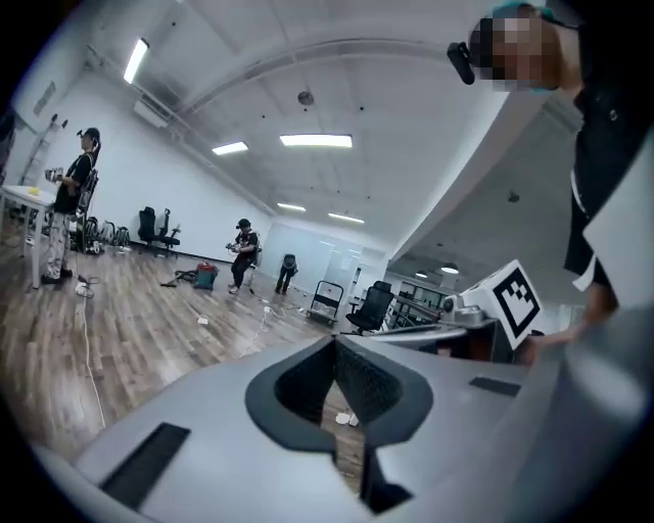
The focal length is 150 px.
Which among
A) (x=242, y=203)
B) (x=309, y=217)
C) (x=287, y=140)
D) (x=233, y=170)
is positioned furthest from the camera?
(x=309, y=217)

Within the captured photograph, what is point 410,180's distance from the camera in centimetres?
318.0

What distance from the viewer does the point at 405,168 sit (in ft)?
9.517

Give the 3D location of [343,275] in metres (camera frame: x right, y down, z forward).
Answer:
(0.518, 0.608, 5.714)

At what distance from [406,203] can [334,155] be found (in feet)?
7.967

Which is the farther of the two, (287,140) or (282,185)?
(282,185)

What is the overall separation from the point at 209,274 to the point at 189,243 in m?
2.684

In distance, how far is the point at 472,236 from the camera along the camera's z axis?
3.465 m

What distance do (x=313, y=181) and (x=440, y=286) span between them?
650.6 cm

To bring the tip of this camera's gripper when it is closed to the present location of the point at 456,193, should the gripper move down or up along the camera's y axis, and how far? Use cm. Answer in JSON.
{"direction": "up", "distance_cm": 71.3}

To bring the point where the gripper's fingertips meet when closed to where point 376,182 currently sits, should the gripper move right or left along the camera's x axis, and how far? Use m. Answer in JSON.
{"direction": "right", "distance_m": 1.224}

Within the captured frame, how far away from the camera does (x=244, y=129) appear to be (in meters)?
2.828

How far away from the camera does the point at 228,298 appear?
2406 mm

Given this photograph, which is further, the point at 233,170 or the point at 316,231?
the point at 316,231

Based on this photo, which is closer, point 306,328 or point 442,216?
point 442,216

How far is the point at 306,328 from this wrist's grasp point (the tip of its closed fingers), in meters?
2.608

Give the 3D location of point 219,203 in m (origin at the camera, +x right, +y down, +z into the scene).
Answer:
(-3.728, -1.866, 4.375)

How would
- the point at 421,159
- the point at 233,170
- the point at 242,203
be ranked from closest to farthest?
the point at 421,159 → the point at 233,170 → the point at 242,203

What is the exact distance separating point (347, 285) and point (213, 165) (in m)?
5.859

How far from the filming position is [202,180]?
3.584m

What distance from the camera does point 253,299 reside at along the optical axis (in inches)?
113.66

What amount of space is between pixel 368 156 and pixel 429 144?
1.320 metres

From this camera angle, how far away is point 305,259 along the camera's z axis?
6013 millimetres

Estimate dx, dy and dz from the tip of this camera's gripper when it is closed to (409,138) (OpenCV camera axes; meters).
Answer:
(1.413, -2.226, 2.057)

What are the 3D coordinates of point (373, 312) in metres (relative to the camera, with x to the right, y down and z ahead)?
(0.758, 0.928, 2.557)

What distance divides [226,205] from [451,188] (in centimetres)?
604.0

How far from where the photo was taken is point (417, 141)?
84.79 inches
